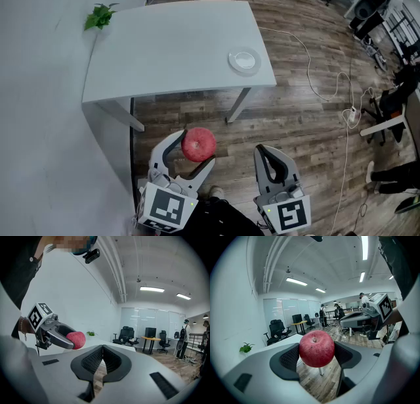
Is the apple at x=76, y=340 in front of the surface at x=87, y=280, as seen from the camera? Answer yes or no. yes
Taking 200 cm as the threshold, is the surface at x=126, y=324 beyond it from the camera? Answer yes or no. yes
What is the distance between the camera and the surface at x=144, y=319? Approximately 247 cm.
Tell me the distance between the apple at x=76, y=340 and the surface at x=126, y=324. They're about 307 cm apart.
